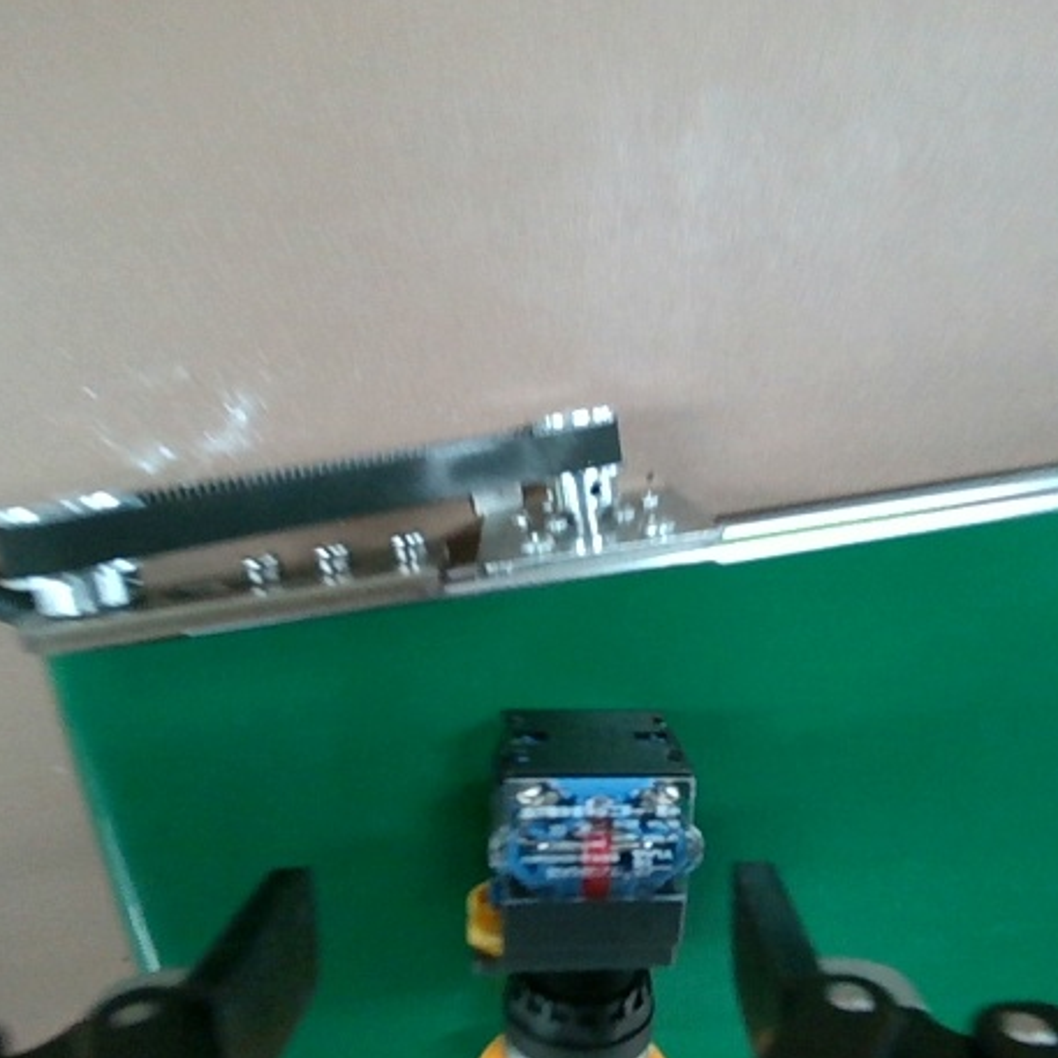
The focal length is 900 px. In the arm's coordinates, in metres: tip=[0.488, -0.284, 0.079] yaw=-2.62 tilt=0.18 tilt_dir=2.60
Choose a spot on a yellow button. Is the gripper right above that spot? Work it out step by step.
Yellow button: at (487, 924)
Going straight down, the gripper lands at: (525, 900)
Error right in the image ~ -0.007 m
Error up in the image ~ -0.005 m
Image right, in the arm's axes = (cos(yaw), sin(yaw)) = (cos(-2.62), sin(-2.62)) = (-0.867, -0.498)
Image up, in the arm's axes = (-sin(yaw), cos(yaw)) = (0.498, -0.867)
Move = error right * image right + error up * image up = -0.007 * (-0.867, -0.498) + (-0.005) * (0.498, -0.867) = (0.004, 0.008) m
Goal = tip + move = (0.488, -0.284) + (0.004, 0.008) = (0.492, -0.276) m
Distance to move = sqrt(0.004**2 + 0.008**2) = 0.009 m
Lined up (within 0.02 m)? 0.009 < 0.02, so yes
